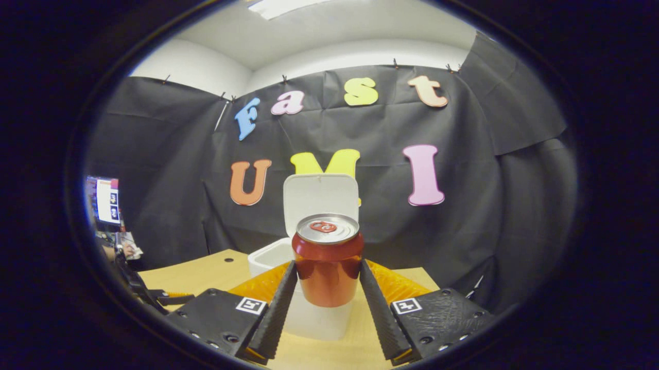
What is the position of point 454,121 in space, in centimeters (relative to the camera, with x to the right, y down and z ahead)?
(62.3, -40.4, 57.6)

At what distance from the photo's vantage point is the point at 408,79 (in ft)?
2.274

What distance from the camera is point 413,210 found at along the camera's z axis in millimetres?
641

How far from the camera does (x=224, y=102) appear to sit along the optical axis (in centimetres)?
106.9

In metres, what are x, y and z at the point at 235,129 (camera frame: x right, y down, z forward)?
(-0.734, -0.531, 1.007)

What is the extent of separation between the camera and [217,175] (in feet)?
3.145

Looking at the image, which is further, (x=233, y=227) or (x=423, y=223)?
(x=233, y=227)

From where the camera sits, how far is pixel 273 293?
0.259ft

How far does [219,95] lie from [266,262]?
167.5 cm

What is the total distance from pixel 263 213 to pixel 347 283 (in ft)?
2.718

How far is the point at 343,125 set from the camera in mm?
809

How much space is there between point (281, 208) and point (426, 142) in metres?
0.814

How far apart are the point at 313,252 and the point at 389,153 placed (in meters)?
0.712

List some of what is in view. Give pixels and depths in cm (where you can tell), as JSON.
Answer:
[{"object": "can", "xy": [327, 259], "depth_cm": 10.6}, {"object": "bin", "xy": [316, 320]}]

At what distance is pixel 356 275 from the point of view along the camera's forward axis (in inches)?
4.95

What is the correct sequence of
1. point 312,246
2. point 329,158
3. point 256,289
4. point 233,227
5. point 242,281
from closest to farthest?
point 256,289
point 312,246
point 242,281
point 329,158
point 233,227

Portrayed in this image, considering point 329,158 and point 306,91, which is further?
point 306,91

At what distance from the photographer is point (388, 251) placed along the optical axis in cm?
67.9
